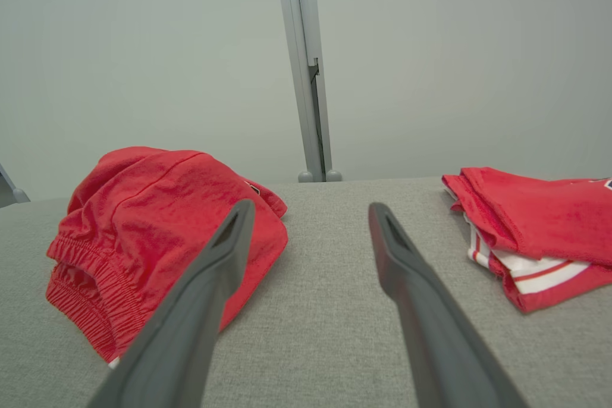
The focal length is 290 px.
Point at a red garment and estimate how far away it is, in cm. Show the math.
Position in the image: (156, 195)
Opposite edges: (91, 343), (220, 162)
Span in pixels = sqrt((220 - 91)^2 + (343 - 162)^2) = 222 px
True span ≈ 16.5 cm
Distance = focal length * true span / span in pixels = 290 * 16.5 / 222 = 21.6 cm
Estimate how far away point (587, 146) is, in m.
0.59
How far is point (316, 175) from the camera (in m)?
0.73
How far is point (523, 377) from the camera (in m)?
0.17
